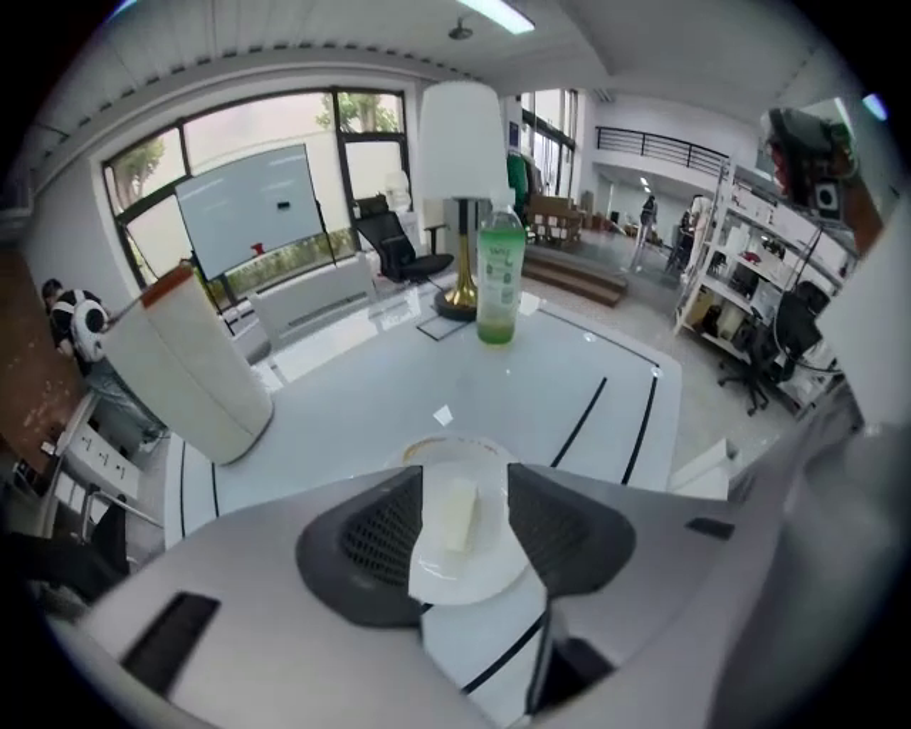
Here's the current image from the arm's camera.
How broad is the green bottle? (in centimetres) Tell me briefly. Answer: I'd put it at 5.8cm.
Say the depth of the food. (in centimetres) Tell me briefly. Answer: 17.0cm from the camera.
Could you estimate how far the green bottle is from the camera? (in centimetres) Tell me briefly. Answer: Maybe 28.3cm.
